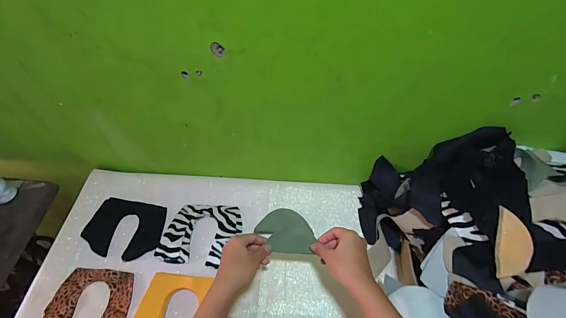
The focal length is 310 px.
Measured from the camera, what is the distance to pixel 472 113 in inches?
19.88

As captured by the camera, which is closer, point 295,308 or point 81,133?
point 295,308

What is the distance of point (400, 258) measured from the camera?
22.95 inches

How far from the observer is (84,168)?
2.457 feet

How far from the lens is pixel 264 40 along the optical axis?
1.387 ft

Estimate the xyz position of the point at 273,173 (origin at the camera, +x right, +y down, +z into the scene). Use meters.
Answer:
(-0.021, 0.032, 0.692)

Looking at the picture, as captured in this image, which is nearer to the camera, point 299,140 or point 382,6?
point 382,6

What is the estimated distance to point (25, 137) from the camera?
2.339ft

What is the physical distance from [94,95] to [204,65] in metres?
0.222

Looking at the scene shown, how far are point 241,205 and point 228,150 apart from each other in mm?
126

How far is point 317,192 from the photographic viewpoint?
69.0 cm

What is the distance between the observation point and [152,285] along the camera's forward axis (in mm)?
551

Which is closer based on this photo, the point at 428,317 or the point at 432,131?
the point at 428,317

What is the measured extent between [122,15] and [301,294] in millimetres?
526

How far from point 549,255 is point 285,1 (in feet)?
1.594

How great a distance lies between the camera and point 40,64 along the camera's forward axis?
0.492 meters

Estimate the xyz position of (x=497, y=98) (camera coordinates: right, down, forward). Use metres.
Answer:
(0.332, -0.094, 0.472)

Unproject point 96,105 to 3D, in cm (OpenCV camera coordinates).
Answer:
(-34.0, -9.7, 55.7)

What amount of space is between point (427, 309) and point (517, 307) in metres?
0.110

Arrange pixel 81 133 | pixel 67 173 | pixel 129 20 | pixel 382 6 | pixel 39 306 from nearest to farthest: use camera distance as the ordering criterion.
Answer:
pixel 382 6 < pixel 129 20 < pixel 39 306 < pixel 81 133 < pixel 67 173

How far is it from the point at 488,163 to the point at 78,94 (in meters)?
0.691

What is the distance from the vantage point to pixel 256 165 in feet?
2.208

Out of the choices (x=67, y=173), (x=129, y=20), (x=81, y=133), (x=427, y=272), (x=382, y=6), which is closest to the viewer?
(x=382, y=6)
